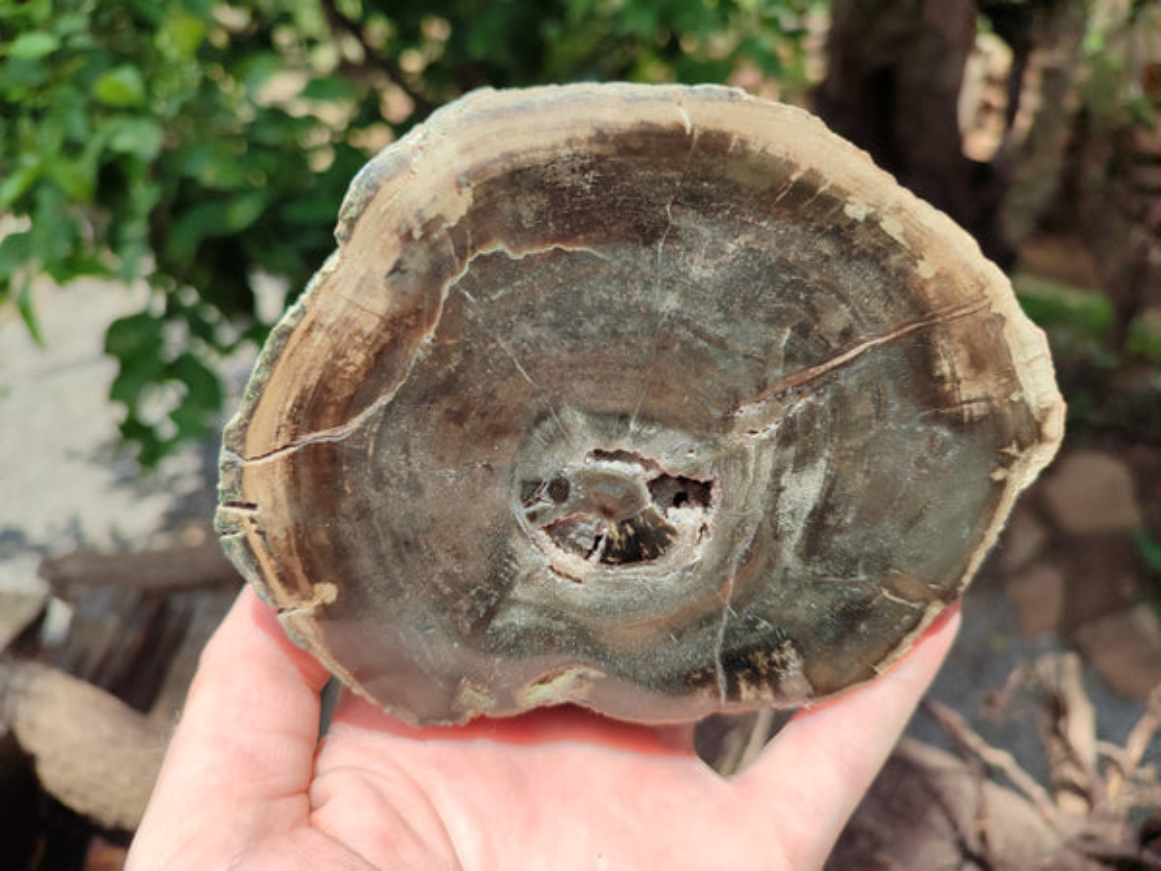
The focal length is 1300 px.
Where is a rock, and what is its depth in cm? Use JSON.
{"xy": [1092, 494], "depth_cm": 182.7}
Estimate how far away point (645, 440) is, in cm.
92.3
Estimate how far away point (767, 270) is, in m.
0.87
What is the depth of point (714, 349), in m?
0.89
